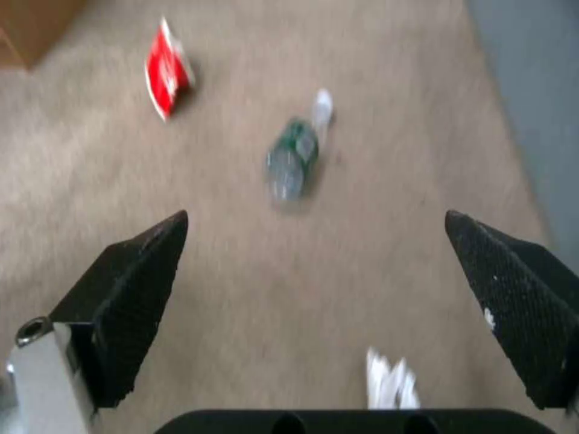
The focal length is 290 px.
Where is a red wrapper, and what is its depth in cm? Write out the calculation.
Location: (167, 68)
Edge pixels: (146, 76), (186, 59)
Apparent size = sqrt((186 - 146)**2 + (76 - 59)**2) = 43 px
Real size ~ 8.0 cm
Depth = focal length * real size / apparent size = 290 * 8.0 / 43 = 54.0 cm
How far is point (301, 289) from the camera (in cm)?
35.3
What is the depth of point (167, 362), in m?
0.323
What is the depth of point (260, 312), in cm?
34.4
